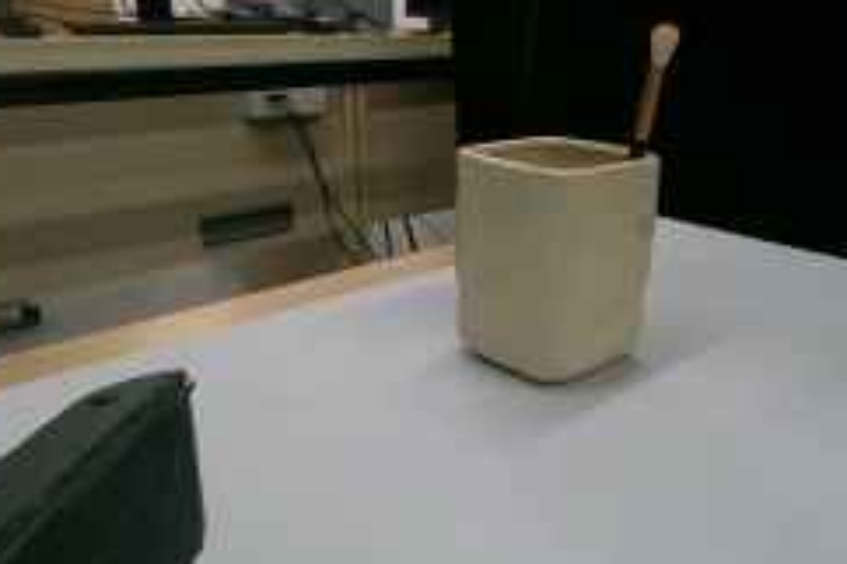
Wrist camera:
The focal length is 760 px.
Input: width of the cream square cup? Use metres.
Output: 0.096 meters
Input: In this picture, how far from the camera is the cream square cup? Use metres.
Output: 0.347 meters
